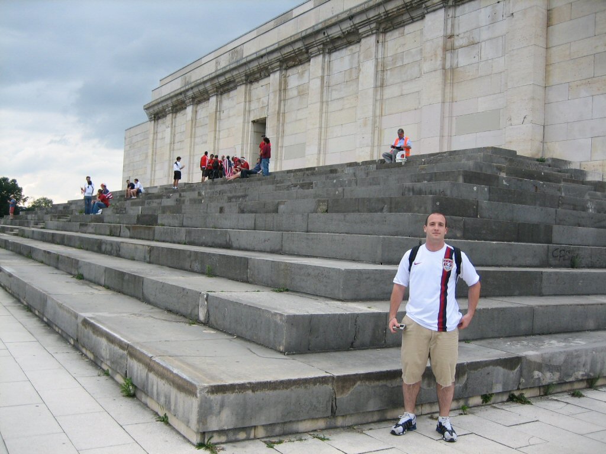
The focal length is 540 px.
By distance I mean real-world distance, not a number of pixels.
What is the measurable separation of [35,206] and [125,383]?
7927cm

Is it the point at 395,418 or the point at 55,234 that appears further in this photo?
the point at 55,234

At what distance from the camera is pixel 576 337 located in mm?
6738

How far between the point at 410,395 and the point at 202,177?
23.1 metres

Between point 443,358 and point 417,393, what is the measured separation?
394 millimetres

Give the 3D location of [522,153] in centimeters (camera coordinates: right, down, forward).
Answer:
(644, -215, 1581)

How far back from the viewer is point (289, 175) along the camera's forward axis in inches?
713

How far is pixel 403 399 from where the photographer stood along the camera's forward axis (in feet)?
15.1

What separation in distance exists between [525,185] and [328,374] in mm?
7843

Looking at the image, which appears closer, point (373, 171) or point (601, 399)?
point (601, 399)

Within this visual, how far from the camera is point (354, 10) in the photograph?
21.8 meters

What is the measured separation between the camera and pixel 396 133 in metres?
20.2

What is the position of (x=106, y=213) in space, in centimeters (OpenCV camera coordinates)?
(-779, -55, 2131)

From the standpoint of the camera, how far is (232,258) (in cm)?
796

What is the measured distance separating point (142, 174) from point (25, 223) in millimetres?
15315

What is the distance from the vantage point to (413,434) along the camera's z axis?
4309mm

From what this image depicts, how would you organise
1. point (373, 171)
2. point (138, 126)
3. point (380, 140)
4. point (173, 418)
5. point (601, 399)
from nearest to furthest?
point (173, 418) → point (601, 399) → point (373, 171) → point (380, 140) → point (138, 126)

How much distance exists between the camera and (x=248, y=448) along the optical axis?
3859mm

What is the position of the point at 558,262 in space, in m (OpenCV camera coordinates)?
(4.13, 0.57, 8.70)

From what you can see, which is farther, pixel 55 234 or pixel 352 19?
pixel 352 19

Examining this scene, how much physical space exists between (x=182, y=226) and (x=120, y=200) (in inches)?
593

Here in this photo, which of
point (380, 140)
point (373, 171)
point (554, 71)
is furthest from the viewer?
point (380, 140)

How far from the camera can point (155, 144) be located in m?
39.3
